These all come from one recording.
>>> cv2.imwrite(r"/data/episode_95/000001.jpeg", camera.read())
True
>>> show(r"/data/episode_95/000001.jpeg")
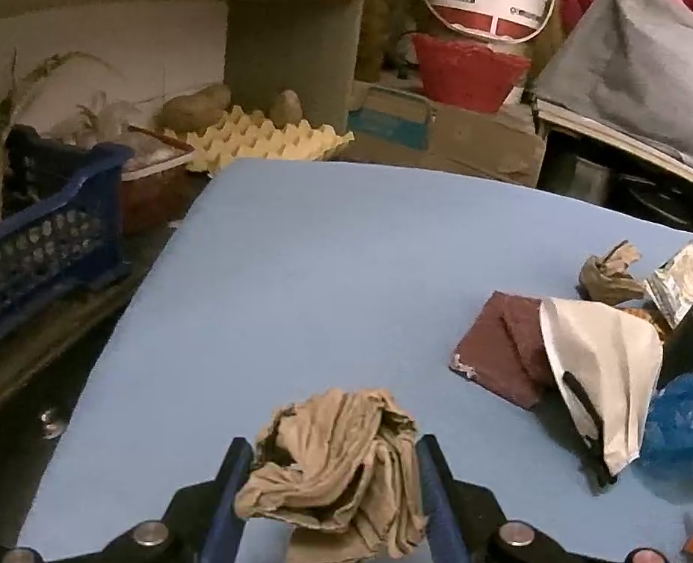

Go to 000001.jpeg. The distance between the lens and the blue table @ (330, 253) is 34.3 centimeters.
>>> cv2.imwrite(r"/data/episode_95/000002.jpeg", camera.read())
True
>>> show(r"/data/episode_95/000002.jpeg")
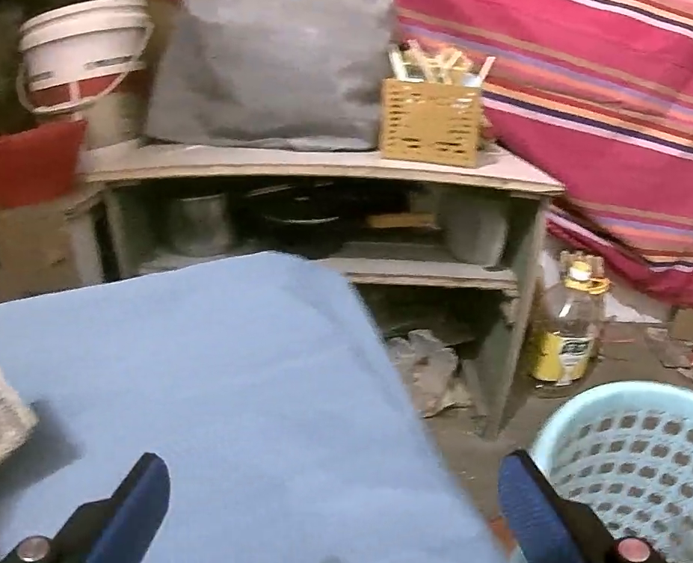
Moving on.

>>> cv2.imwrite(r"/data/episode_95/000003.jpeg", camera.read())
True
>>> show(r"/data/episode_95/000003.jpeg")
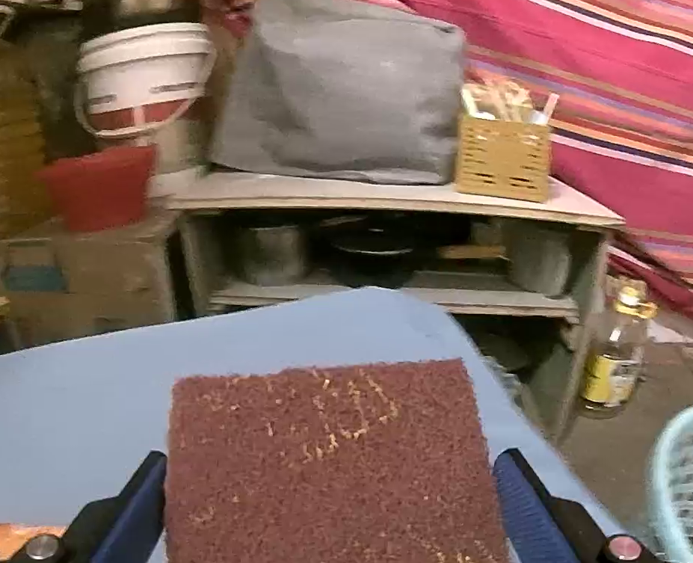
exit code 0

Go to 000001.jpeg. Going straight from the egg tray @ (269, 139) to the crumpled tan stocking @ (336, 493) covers 71.9 centimeters.
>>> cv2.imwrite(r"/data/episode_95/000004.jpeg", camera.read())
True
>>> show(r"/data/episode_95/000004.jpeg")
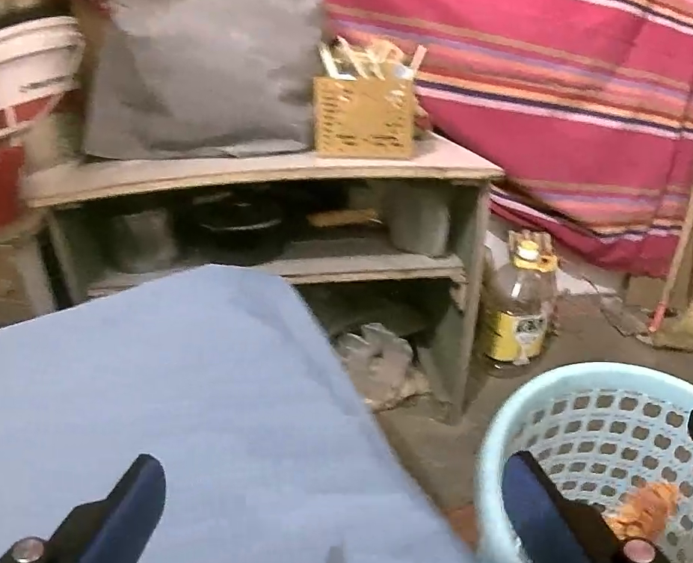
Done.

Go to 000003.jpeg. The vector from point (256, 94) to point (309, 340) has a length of 62.0 centimeters.
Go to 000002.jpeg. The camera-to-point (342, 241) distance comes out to 88.0 centimeters.
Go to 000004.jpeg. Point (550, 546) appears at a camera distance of 7.6 centimeters.
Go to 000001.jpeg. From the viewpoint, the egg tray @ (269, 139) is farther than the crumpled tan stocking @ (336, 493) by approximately 64.8 centimeters.
